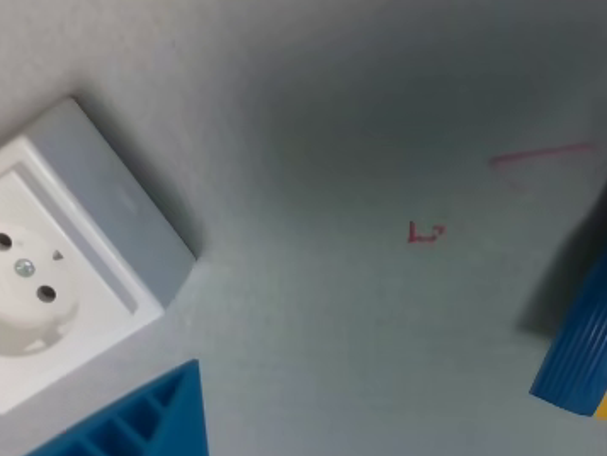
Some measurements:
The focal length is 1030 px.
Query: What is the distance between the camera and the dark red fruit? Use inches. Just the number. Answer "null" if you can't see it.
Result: null
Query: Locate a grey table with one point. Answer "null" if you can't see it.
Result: (359, 145)
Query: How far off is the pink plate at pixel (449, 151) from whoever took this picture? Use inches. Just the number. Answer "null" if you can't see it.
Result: null
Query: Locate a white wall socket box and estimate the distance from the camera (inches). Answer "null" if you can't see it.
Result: (28, 256), 12.1 inches
